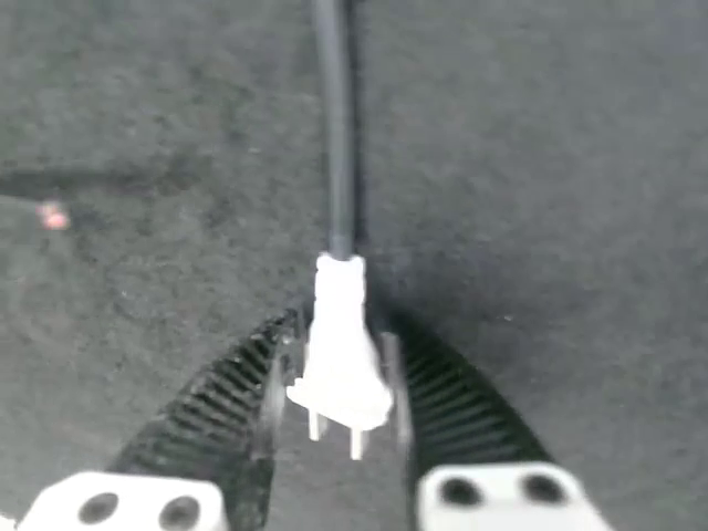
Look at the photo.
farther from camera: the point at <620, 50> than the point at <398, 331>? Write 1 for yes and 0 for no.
0

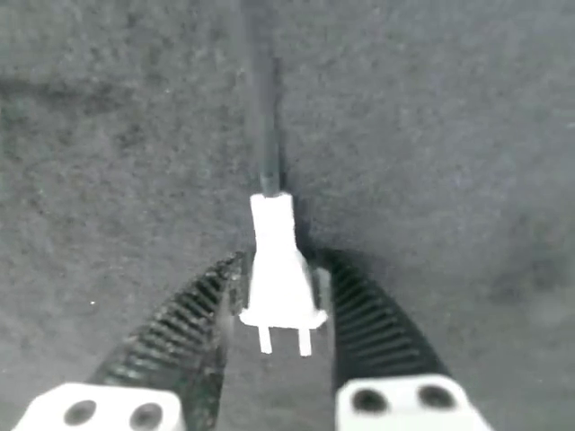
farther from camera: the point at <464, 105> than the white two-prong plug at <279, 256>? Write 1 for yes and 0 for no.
0

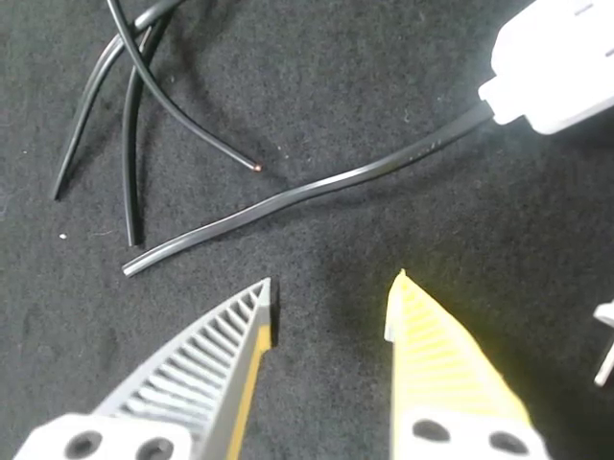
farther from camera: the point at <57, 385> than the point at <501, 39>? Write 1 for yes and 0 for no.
1

